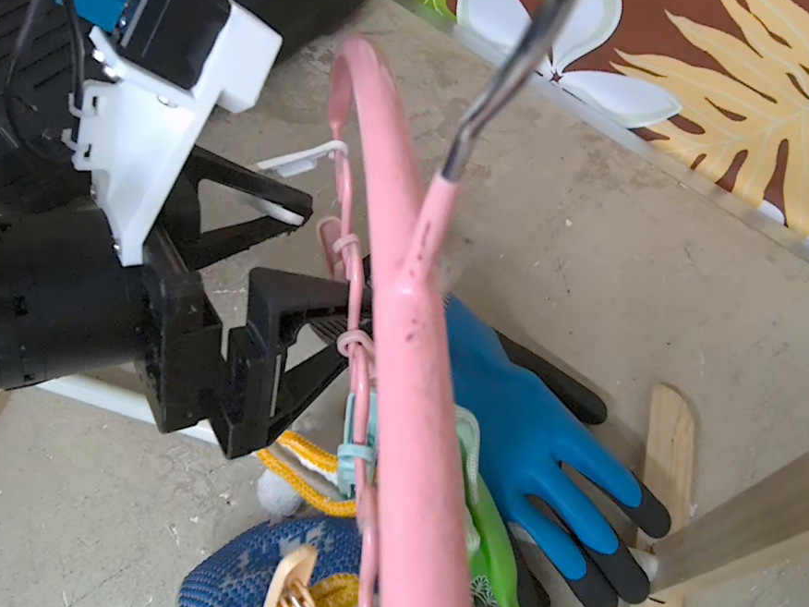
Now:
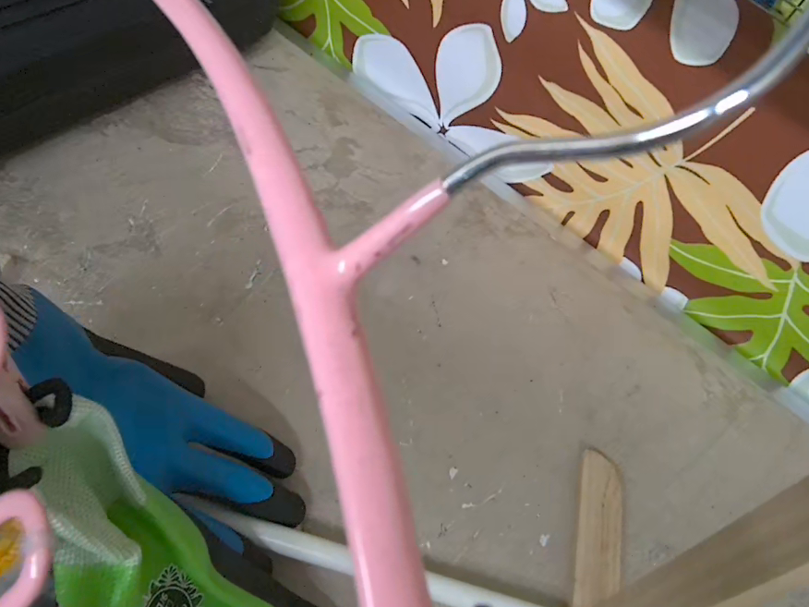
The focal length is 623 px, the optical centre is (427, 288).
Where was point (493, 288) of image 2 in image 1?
[622, 247]
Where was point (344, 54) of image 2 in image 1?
[448, 6]
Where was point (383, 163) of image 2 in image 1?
[498, 122]
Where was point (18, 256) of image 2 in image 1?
hidden
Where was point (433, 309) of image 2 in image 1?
[561, 274]
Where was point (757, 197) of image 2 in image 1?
out of view
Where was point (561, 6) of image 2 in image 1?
out of view
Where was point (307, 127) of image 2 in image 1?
[418, 92]
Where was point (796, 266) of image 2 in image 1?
out of view
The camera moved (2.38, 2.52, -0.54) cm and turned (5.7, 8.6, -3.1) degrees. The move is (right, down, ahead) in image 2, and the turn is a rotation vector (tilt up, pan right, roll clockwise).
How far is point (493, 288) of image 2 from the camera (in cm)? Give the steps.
In image 1: (622, 247)
Lens distortion: small
Without the rotation = (622, 247) rotated by (-5.7, -8.6, 3.1) degrees = (523, 317)
Disparity in x = 523 - 493 = 30 px
Pixels from centre = 523 - 427 = 96 px
Depth = (focal length * move right - pixels from centre * move ahead) / disparity = (623 * 2.38 - 96 * (-0.54)) / 30 = (1482.74 - (-51.84)) / 30 = 1534.58 / 30 = 51.2 cm
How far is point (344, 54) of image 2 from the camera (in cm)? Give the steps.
In image 1: (448, 6)
Lens distortion: small, but non-square pixels can throw off triangulation
Depth by eye ≈ 63.2 cm
